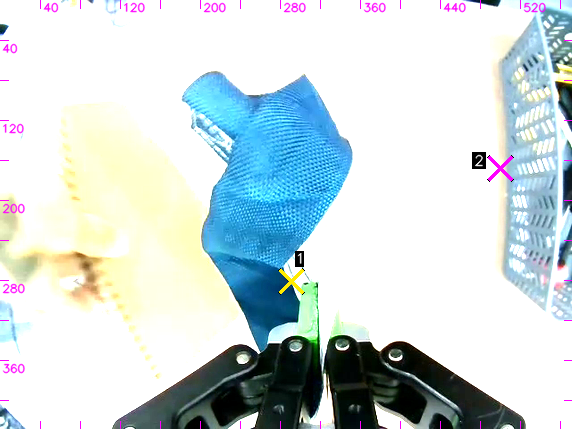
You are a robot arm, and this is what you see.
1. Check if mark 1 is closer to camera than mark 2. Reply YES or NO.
YES
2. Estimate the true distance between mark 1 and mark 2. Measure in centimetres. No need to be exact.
approx. 31 cm
